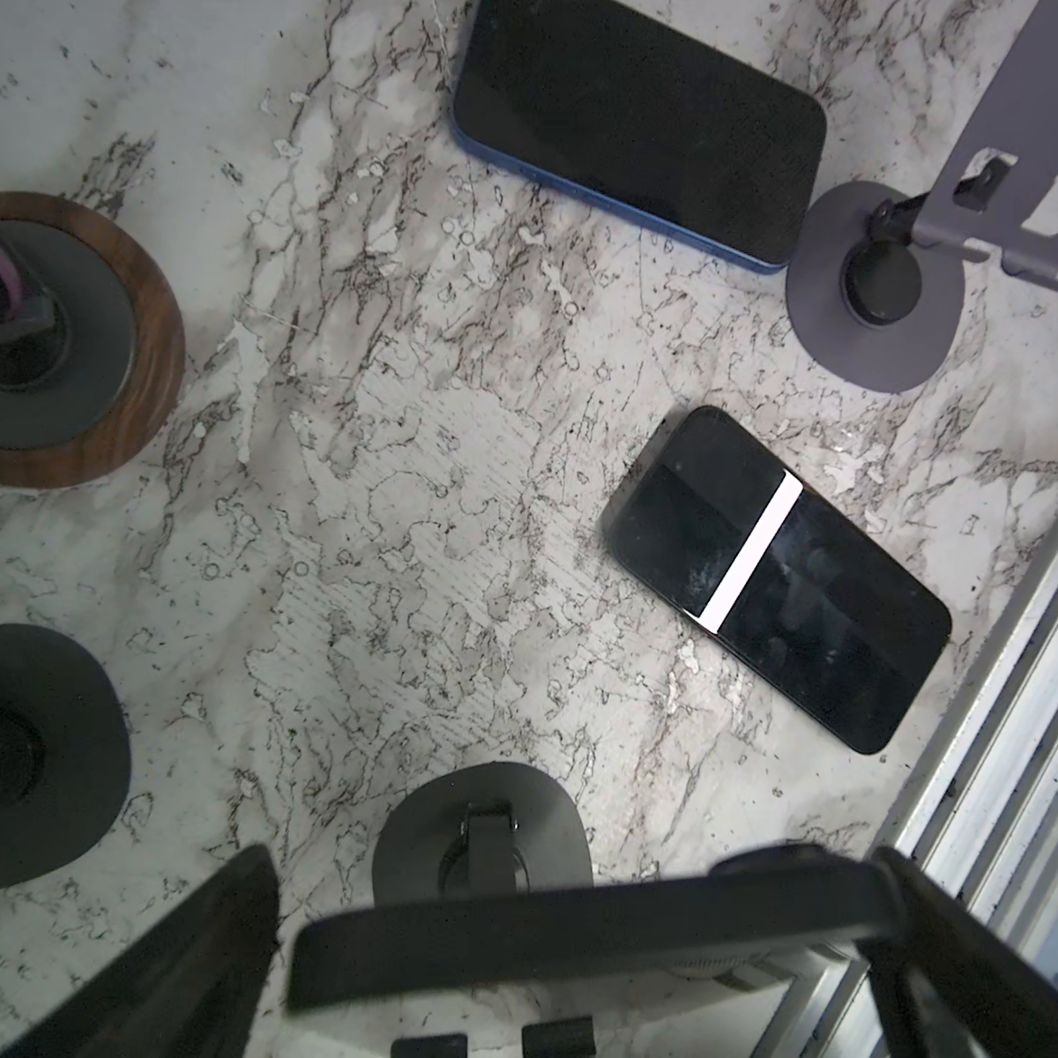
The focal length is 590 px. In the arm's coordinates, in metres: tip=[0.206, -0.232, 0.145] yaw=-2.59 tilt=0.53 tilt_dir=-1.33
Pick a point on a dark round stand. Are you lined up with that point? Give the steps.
Dark round stand: at (20, 747)
Where the gripper would land: (497, 690)
Gap right in the image ≈ -0.160 m
Gap up in the image ≈ -0.010 m
Image right, in the arm's axes = (cos(yaw), sin(yaw)) = (cos(-2.59), sin(-2.59)) = (-0.852, -0.524)
Image up, in the arm's axes = (-sin(yaw), cos(yaw)) = (0.524, -0.852)
Move = gap right * image right + gap up * image up = -0.160 * (-0.852, -0.524) + (-0.010) * (0.524, -0.852) = (0.131, 0.092) m
New position = tip + move = (0.206, -0.232) + (0.131, 0.092) = (0.337, -0.140) m
Distance to move = sqrt(0.131^2 + 0.092^2) = 0.160 m
Lined up (within 0.02 m)? 0.160 >= 0.02, so no
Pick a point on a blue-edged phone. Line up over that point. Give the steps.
Blue-edged phone: at (596, 100)
Where the gripper would land: (497, 690)
Gap right in the image ≈ 0.038 m
Gap up in the image ≈ 0.214 m
Image right, in the arm's axes = (cos(yaw), sin(yaw)) = (cos(-2.59), sin(-2.59)) = (-0.852, -0.524)
Image up, in the arm's axes = (-sin(yaw), cos(yaw)) = (0.524, -0.852)
Move = gap right * image right + gap up * image up = 0.038 * (-0.852, -0.524) + 0.214 * (0.524, -0.852) = (0.080, -0.202) m
New position = tip + move = (0.206, -0.232) + (0.080, -0.202) = (0.286, -0.434) m
Distance to move = sqrt(0.080^2 + (-0.202)^2) = 0.217 m
Lined up before the move (within 0.02 m)? 0.217 >= 0.02, so no
